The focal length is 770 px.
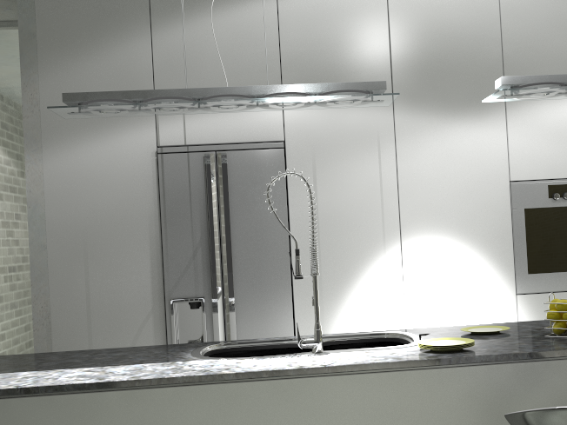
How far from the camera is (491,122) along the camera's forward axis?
469 centimetres

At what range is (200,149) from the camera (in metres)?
4.62

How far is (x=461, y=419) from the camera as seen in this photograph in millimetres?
2732

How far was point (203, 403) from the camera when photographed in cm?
272

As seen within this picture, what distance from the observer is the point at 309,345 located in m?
3.05

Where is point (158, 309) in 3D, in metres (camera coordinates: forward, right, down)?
(4.61, -0.74, 0.58)

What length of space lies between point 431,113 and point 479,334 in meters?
1.80

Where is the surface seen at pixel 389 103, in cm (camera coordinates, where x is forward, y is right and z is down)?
(355, 49, -50)

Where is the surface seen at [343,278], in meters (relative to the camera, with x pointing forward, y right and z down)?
(4.64, 0.37, 0.40)

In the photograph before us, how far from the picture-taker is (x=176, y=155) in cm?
461

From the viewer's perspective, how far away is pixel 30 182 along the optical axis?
15.2 ft

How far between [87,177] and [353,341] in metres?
2.01

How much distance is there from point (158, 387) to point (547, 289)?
9.29 feet

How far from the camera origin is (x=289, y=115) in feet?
15.3

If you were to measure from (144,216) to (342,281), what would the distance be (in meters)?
1.24

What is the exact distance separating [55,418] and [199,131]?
230cm

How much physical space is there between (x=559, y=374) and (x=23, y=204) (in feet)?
12.4

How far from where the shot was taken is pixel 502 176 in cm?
468
